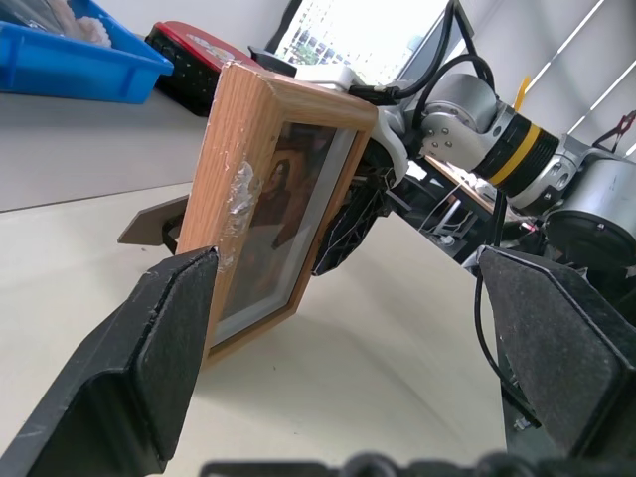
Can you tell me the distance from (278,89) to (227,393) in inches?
6.56

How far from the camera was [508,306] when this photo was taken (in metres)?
0.089

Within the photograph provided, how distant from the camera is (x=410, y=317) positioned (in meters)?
0.431

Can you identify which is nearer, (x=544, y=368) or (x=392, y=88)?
(x=544, y=368)

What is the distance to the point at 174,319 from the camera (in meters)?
0.073

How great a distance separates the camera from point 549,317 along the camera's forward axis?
0.075 meters

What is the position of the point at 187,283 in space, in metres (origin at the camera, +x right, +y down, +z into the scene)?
(-0.027, 0.009, 0.079)

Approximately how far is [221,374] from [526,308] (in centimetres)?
19.0

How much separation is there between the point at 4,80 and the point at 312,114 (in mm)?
328

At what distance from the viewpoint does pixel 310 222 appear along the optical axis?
254 millimetres

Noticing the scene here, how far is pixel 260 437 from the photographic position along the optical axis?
214 mm

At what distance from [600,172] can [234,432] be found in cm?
31.4

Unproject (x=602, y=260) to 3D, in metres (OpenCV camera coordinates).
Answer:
(0.216, 0.016, 0.294)

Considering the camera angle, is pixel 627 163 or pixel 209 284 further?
pixel 627 163

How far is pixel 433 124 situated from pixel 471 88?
0.123ft

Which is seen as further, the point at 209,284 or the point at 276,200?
the point at 276,200

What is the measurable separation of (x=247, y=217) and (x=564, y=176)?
0.258 metres

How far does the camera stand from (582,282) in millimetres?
76

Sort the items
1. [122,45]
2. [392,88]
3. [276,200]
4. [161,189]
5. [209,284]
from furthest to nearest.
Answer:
[122,45]
[161,189]
[392,88]
[276,200]
[209,284]

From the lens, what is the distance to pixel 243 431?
0.210m

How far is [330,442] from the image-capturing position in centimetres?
24.0

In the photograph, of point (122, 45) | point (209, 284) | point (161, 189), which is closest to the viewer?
point (209, 284)

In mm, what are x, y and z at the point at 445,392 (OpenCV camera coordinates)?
(116, 139, 355)
